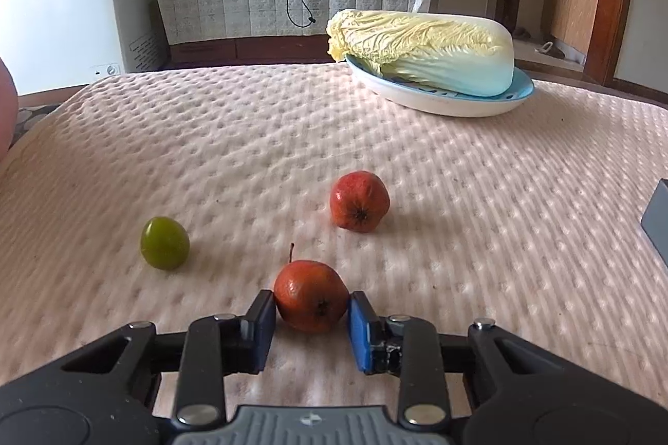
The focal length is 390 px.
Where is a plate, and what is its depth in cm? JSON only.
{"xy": [434, 100], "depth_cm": 30.8}
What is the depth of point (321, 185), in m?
0.25
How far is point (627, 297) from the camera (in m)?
0.17
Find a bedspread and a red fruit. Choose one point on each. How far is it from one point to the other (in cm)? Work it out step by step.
Bedspread: at (512, 221), depth ≈ 22.2 cm
Red fruit: at (360, 202), depth ≈ 20.1 cm
Difference across the image ≈ 10.3 cm
Depth difference = 22.2 - 20.1 = 2.1 cm
Straight-line distance = √(difference across the image² + depth difference²) = √(10.3² + 2.1²) = 10.5 cm
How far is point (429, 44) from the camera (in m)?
0.33
